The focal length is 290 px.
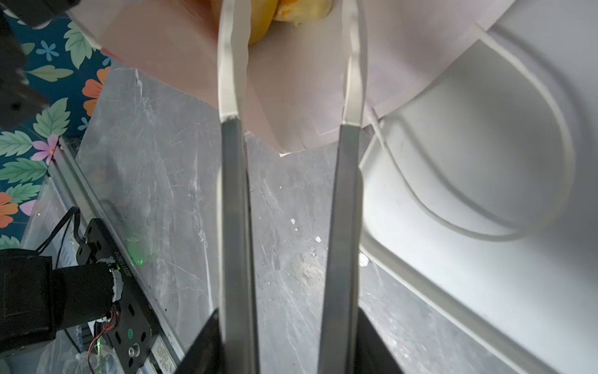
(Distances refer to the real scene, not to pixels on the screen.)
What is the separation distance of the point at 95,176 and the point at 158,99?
0.18 metres

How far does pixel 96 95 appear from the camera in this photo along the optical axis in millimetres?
522

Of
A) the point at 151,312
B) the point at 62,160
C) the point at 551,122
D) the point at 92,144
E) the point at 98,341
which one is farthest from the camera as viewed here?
the point at 62,160

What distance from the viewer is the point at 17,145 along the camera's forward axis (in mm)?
478

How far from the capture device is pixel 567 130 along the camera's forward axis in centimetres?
16.2

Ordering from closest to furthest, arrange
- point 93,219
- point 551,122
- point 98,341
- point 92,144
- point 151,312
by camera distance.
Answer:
point 551,122 < point 151,312 < point 98,341 < point 93,219 < point 92,144

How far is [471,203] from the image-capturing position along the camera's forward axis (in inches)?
7.22

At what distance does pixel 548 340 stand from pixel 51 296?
0.41 metres

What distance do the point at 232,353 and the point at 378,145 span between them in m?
0.17

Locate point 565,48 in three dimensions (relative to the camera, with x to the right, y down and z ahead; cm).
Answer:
(15.1, -7.4, 16.2)

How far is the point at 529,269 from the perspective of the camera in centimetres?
17.0

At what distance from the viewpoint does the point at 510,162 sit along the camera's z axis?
0.17m

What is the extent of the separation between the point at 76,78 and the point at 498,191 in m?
0.64

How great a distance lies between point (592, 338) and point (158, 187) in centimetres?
38.2

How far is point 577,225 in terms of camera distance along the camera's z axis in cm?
16.0

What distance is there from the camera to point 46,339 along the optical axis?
279 millimetres

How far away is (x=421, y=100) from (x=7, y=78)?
0.21m

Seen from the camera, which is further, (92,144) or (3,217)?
(3,217)

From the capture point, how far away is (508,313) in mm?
174

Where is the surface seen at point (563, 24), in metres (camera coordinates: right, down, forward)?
(0.151, -0.088, 0.162)

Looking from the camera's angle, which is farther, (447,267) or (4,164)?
(4,164)

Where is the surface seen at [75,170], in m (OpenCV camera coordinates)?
(-0.386, -0.028, 0.475)

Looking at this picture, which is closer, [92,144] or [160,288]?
[160,288]
